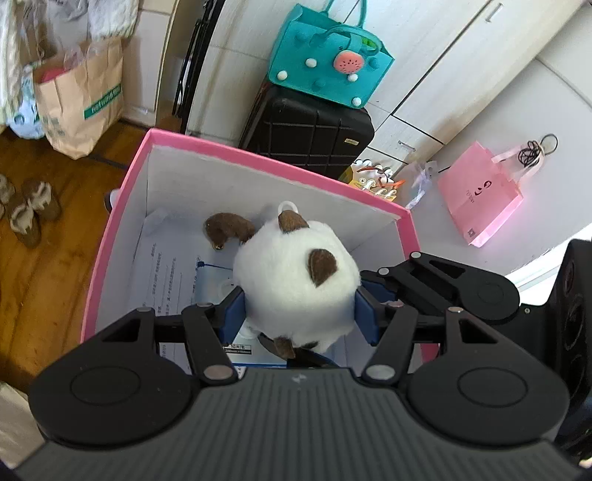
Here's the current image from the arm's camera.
The pink-rimmed white cardboard box @ <259, 157> has a depth from the camera of 15.9cm.
Point <113, 29> has a depth from the camera of 53.3cm.
Point <99, 321> lies at roughly 9.2cm from the camera.
